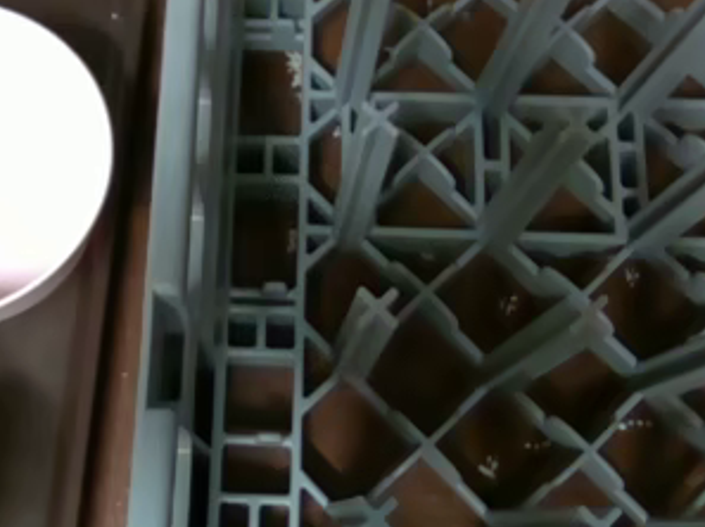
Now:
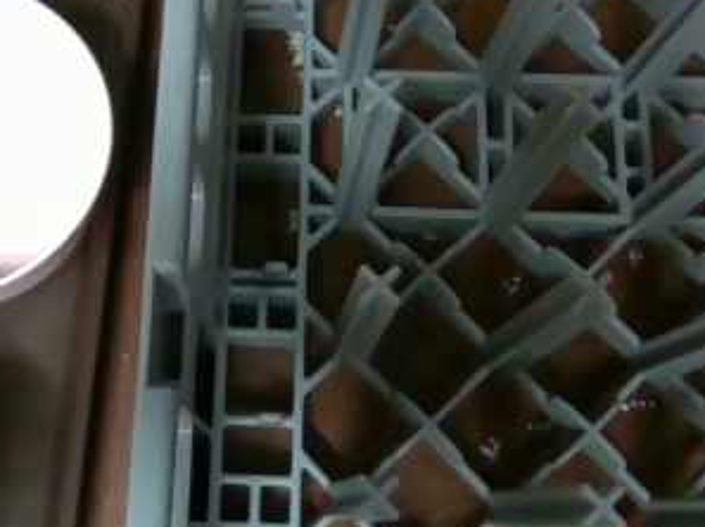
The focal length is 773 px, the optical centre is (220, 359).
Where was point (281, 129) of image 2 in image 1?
[279, 150]
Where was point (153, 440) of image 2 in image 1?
[152, 460]
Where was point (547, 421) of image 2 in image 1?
[544, 440]
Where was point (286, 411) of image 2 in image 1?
[284, 431]
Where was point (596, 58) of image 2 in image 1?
[592, 80]
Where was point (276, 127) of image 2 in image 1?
[275, 148]
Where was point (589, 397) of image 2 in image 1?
[587, 417]
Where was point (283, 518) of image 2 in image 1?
out of view
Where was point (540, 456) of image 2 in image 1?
[538, 476]
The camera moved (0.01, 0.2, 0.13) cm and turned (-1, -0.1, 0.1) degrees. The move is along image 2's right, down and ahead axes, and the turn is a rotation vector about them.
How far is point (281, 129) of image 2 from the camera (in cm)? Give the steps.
Same point in image 1: (279, 150)
Lens distortion: small
Corrected for the turn = (279, 150) rotated by (1, 0.1, -0.1) degrees = (280, 135)
Parallax in y = 135 - 129 = 6 px, too small to triangulate
Depth ≈ 29.0 cm
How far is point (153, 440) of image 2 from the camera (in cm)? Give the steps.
Same point in image 1: (152, 460)
Lens distortion: small
Corrected for the turn = (152, 460) rotated by (1, 0.1, -0.1) degrees = (154, 446)
Parallax in y = 446 - 440 = 6 px, too small to triangulate
Depth ≈ 18.2 cm
